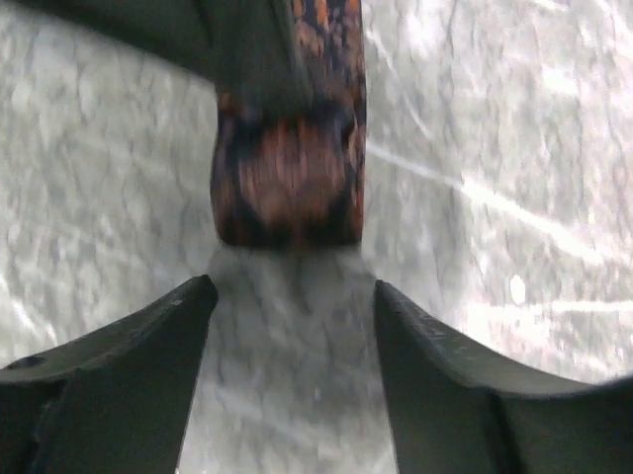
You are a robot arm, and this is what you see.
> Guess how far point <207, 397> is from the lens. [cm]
15.2 centimeters, roughly.
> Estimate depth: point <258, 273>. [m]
The depth is 0.154 meters.
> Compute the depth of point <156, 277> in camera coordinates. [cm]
Depth: 15.3 centimeters.
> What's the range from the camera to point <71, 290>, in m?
0.152 meters.
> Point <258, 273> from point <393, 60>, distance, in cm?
They're about 9.2 centimeters apart.
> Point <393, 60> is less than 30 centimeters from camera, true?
Yes.
